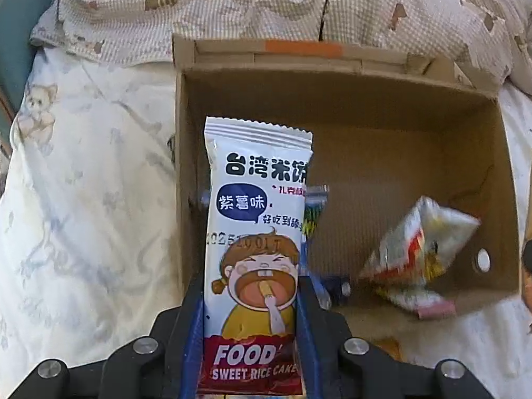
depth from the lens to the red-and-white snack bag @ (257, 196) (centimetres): 11.3
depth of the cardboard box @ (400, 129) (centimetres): 31.7
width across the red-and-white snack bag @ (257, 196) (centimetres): 3.2
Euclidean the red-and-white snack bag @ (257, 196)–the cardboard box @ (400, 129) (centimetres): 26.9
